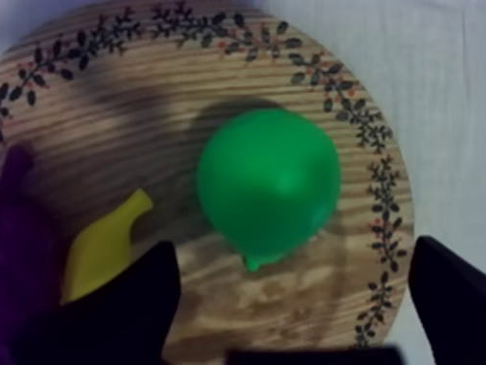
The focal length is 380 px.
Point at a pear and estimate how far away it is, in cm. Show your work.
Location: (269, 184)
Endpoints: (213, 225), (326, 134)
Size in the image = √((326 - 213)² + (225 - 134)²) = 145 px
Real size ≈ 7.1 cm
Depth = focal length × real size / size in the image = 380 × 7.1 / 145 = 18.6 cm
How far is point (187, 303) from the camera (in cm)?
22.3
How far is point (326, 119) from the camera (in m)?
0.214
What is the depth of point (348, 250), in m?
0.244
